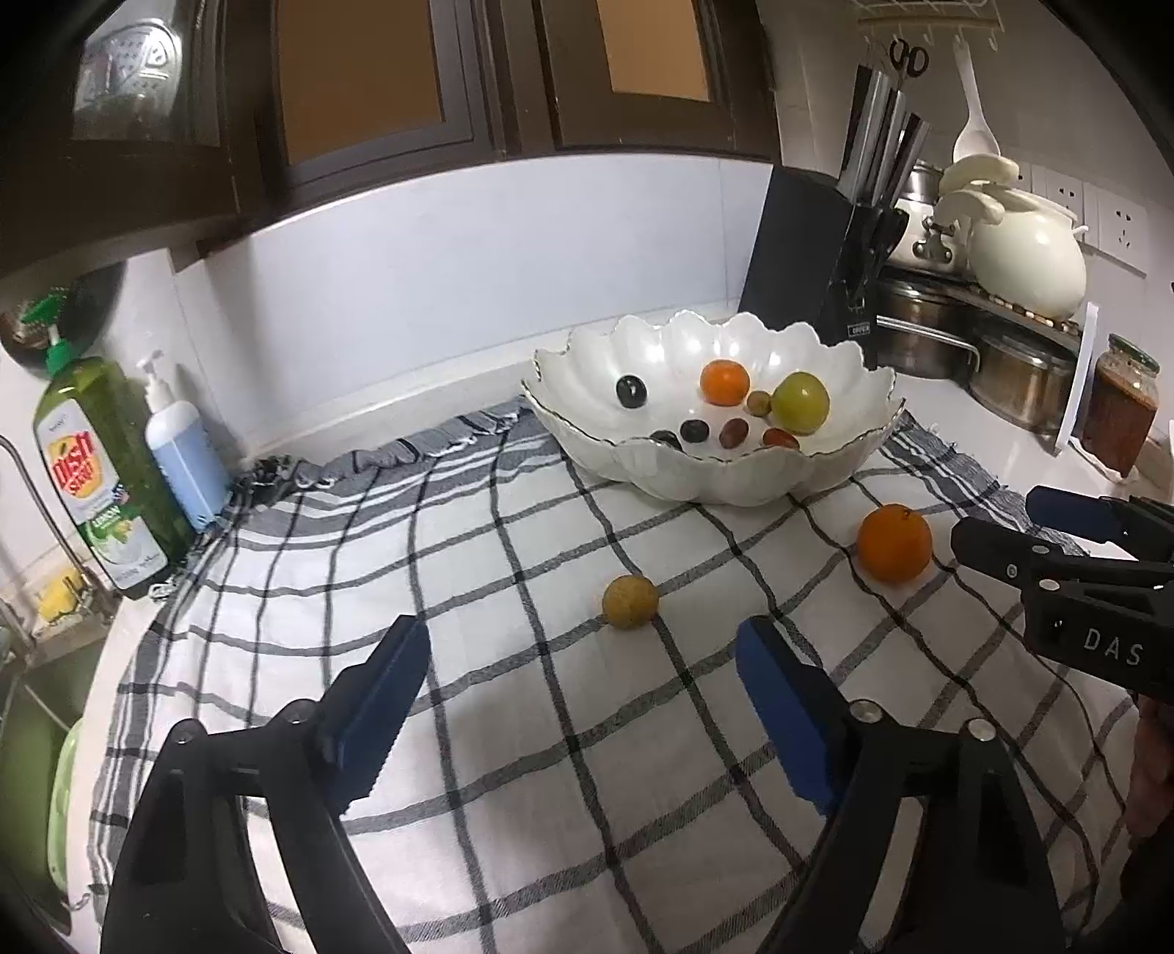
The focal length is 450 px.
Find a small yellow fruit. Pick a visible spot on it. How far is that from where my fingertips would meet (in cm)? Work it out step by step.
Where the fingertips would meet: at (581, 616), depth ≈ 13.1 cm
Small yellow fruit: at (629, 602), depth ≈ 21.1 cm
Forward = object depth − fingertip depth = 21.1 − 13.1 = 8.0 cm
Right of the fingertips ≈ 2.3 cm
Down from the fingertips ≈ 1.5 cm
Straight-line distance = √(forward² + right² + down²) = √(8.0² + 2.3² + 1.5²) = 8.5 cm
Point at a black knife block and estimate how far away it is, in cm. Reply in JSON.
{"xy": [815, 257], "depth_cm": 33.6}
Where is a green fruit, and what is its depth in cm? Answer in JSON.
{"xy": [800, 402], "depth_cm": 31.0}
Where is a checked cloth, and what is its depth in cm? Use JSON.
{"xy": [514, 698], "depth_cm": 19.2}
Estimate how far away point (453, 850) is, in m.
0.13
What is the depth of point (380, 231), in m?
0.33
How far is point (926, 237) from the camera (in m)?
0.34
